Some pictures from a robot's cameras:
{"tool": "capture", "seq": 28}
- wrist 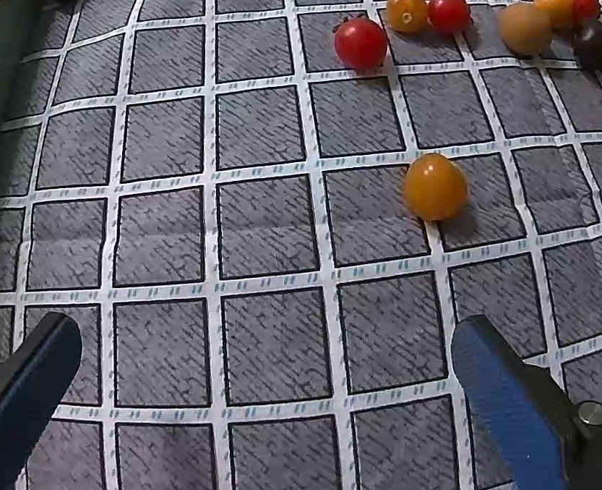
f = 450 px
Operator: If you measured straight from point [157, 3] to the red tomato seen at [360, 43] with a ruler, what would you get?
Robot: ~109 mm
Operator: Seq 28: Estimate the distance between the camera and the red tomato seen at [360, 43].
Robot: ~165 mm
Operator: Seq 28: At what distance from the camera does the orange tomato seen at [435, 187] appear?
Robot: ~143 mm
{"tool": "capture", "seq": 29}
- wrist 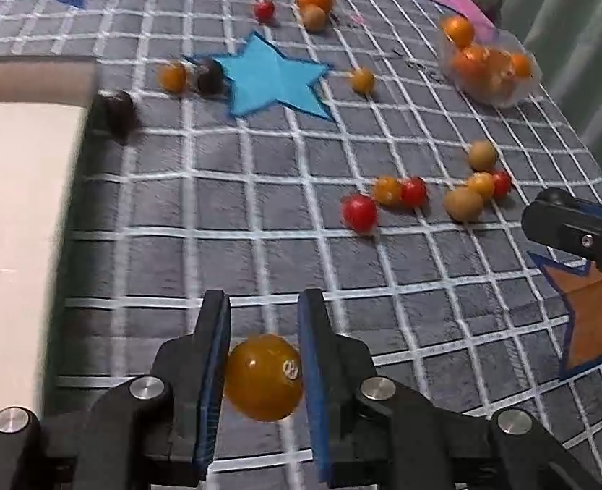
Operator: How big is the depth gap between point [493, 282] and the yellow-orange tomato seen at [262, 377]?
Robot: ~177 mm
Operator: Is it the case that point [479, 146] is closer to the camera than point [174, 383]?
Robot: No
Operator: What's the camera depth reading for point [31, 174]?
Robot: ~237 mm
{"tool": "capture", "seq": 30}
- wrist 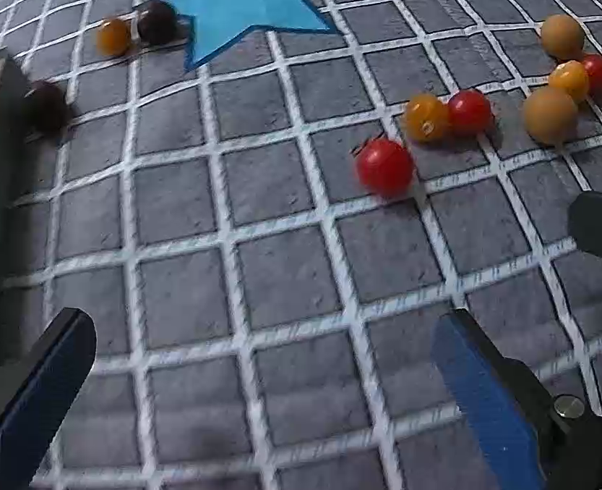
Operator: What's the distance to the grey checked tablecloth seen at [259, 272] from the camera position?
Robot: ~164 mm
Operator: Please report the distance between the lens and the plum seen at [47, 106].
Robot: ~191 mm
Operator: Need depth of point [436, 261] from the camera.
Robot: ~161 mm
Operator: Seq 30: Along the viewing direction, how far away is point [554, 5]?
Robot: ~225 mm
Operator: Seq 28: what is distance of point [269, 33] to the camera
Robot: ~186 mm
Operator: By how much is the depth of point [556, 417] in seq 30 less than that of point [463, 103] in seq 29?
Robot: 336 mm
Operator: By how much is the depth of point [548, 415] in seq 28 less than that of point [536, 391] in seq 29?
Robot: 174 mm
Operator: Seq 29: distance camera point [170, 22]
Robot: ~366 mm
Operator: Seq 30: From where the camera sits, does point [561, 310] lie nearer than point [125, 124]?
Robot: Yes
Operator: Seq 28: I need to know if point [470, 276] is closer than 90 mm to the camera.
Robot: No
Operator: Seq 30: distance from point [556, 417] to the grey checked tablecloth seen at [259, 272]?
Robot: ~115 mm
